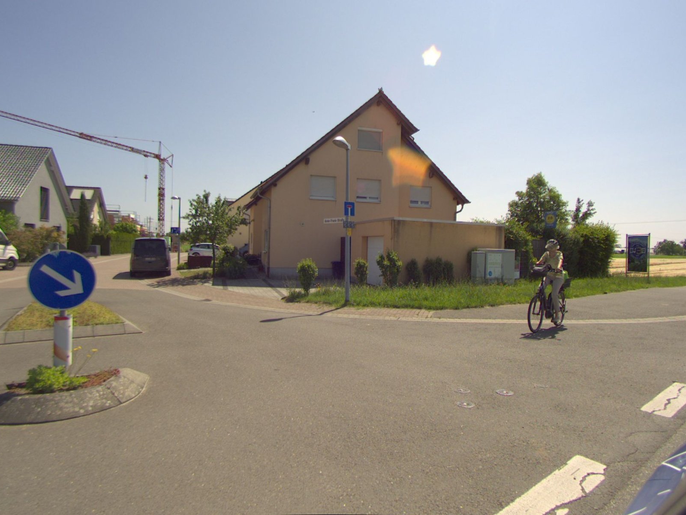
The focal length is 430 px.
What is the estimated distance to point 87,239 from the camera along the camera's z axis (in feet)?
127

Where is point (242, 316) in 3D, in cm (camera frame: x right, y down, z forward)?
(-245, 137, 1035)

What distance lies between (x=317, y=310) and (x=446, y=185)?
16.8 metres

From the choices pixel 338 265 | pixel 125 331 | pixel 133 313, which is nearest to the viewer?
pixel 125 331

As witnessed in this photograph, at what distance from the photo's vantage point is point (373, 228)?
18.3 metres

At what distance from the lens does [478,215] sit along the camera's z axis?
2092cm

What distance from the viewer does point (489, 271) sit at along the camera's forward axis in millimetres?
17355

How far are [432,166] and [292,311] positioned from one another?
16.7m

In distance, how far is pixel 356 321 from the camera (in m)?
9.65

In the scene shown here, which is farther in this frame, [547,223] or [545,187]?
[545,187]

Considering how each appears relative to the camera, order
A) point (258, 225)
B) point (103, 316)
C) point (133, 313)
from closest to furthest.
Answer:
point (103, 316) < point (133, 313) < point (258, 225)

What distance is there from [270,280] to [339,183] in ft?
20.5

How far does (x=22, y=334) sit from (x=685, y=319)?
1358 cm

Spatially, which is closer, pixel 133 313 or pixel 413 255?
pixel 133 313

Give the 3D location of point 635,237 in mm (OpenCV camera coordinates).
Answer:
(17221, -1157, 25465)

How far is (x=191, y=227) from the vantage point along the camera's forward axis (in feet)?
68.5

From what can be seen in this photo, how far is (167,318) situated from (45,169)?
32.6 m

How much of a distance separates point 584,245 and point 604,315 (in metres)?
15.7

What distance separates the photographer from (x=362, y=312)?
11.2m

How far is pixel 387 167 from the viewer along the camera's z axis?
77.3 feet

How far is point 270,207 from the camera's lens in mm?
22104

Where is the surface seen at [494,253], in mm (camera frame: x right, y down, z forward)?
(6187, -169, 17502)

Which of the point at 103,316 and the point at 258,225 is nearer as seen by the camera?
the point at 103,316
